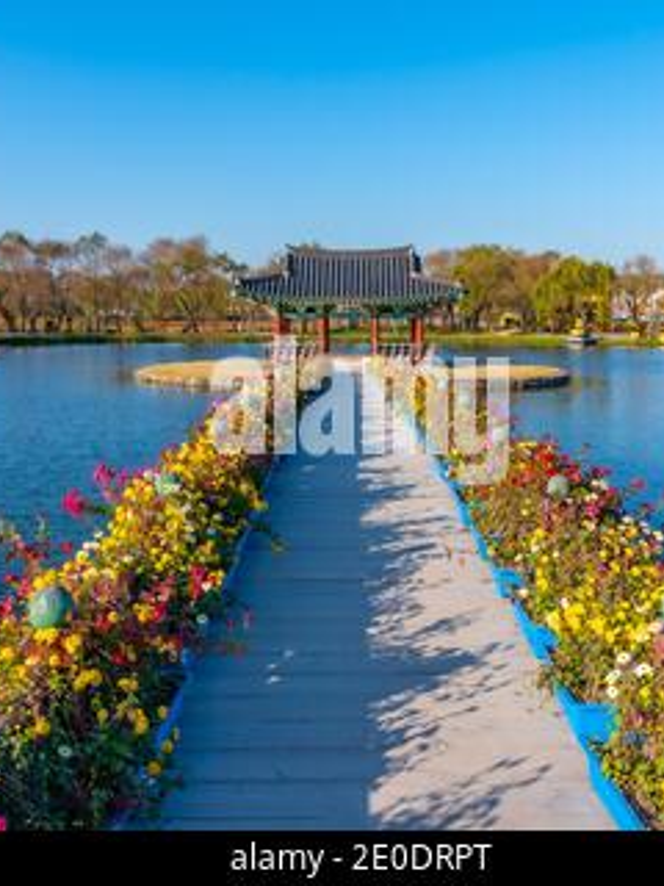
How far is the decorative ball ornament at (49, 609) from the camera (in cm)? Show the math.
Edge pixels: (26, 607), (72, 607)
Actual size ≈ 18.6 cm
Size in pixels = 72 - 26 = 46 px
Focal length ≈ 880 px
Distance from the camera = focal length * actual size / size in pixels = 880 * 18.6 / 46 = 355.8 cm
